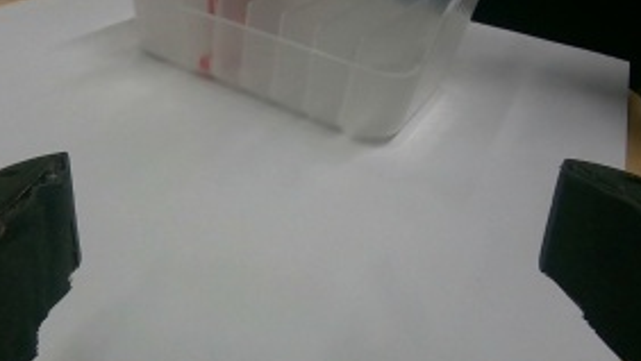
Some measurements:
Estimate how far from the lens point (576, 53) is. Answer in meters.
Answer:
It's roughly 0.500 m from the lens.
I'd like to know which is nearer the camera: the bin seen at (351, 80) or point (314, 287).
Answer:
It looks like point (314, 287) is nearer.
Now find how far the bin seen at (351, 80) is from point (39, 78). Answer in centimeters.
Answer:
I'd say 21.5 cm.
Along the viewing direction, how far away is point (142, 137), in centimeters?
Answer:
Estimated at 28.4 cm.
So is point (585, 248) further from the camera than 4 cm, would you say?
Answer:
yes
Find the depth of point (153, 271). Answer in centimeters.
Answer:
Looks like 20.9 cm.
